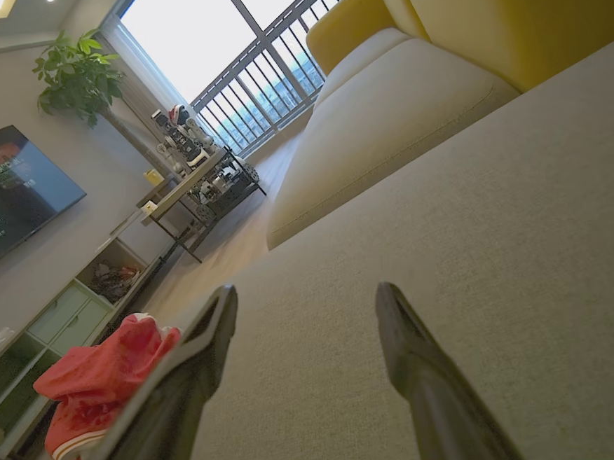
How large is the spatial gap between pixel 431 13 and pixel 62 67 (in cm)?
334.2

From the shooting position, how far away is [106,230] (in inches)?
118.21

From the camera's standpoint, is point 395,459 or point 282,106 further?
point 282,106

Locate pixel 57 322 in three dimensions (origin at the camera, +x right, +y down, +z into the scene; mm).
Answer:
(-1502, 553, 1981)

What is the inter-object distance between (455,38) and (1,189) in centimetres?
295.4

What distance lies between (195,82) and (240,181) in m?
1.844

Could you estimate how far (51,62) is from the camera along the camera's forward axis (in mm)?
3151

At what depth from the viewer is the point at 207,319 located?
0.299ft

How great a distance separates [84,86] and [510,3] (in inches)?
147.88

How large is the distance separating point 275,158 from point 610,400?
11.894 feet

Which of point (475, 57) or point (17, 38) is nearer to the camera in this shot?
point (475, 57)

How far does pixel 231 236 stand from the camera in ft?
7.937

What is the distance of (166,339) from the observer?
0.435 metres

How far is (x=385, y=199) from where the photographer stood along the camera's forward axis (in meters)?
0.406

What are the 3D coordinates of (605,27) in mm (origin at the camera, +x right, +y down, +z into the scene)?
(403, -274, 479)

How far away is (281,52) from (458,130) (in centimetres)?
375.5

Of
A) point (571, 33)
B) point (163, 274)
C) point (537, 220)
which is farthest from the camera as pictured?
point (163, 274)

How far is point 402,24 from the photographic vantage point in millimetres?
1917

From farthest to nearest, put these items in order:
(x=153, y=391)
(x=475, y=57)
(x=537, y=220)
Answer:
(x=475, y=57) → (x=537, y=220) → (x=153, y=391)

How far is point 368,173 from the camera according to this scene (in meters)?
0.668

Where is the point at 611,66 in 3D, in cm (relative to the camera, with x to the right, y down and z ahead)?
(28.3, -15.2, 32.9)

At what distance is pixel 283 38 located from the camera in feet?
12.570

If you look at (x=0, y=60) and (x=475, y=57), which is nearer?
(x=475, y=57)
